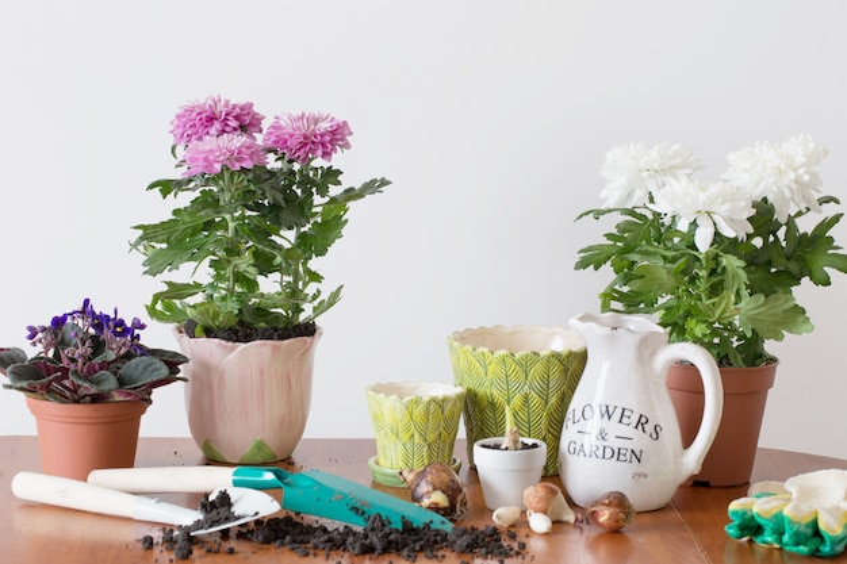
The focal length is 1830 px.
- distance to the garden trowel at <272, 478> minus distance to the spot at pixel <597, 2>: -0.59 m
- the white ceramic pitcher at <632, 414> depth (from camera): 1.66 m
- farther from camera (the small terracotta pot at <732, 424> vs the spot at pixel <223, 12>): the spot at pixel <223, 12>
